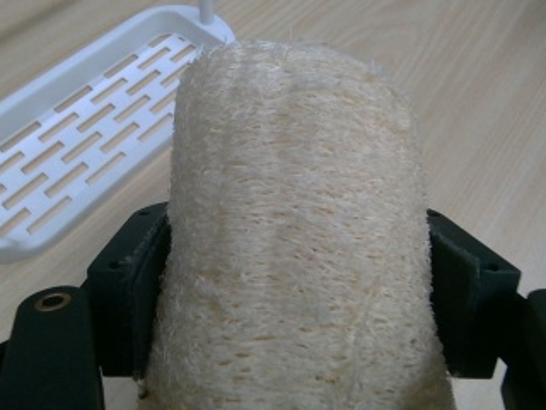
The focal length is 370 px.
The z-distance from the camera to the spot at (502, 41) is 9.4 inches.
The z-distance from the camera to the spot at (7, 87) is 7.3 inches.
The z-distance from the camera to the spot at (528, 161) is 7.8 inches.
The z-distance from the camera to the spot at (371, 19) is 9.3 inches.
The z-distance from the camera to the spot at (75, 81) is 7.2 inches.
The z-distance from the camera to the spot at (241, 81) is 2.4 inches.
